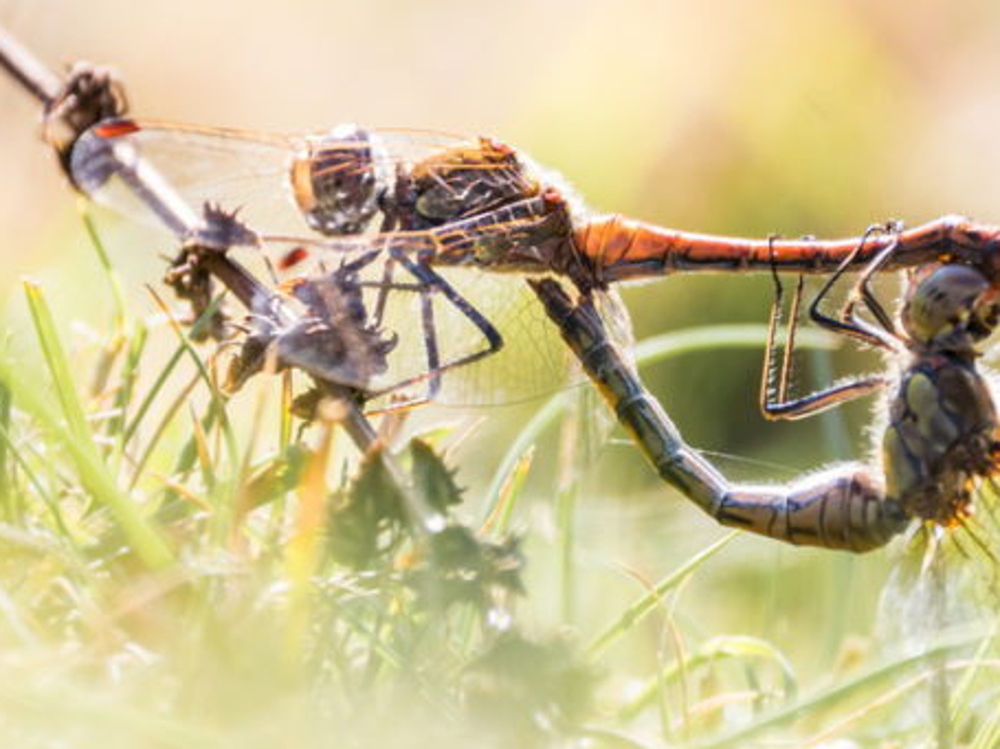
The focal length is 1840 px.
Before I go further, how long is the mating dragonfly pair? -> 52 millimeters
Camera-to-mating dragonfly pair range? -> 103 millimeters
